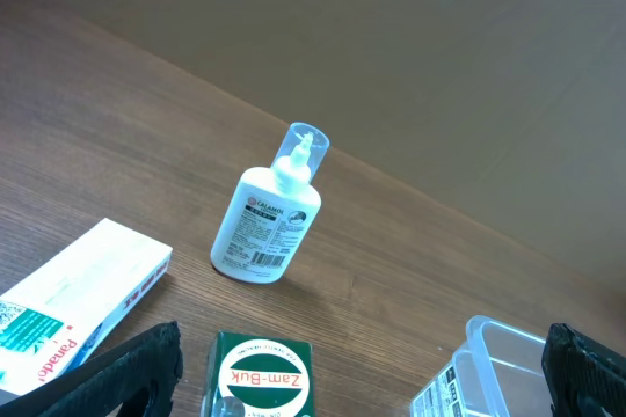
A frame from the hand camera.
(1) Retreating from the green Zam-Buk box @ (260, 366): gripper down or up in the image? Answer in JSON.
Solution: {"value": "up"}
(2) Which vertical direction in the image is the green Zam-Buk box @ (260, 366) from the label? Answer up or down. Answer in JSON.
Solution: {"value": "down"}
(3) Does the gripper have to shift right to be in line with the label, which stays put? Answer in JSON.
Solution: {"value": false}
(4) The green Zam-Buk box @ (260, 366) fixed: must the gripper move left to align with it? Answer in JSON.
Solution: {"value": true}
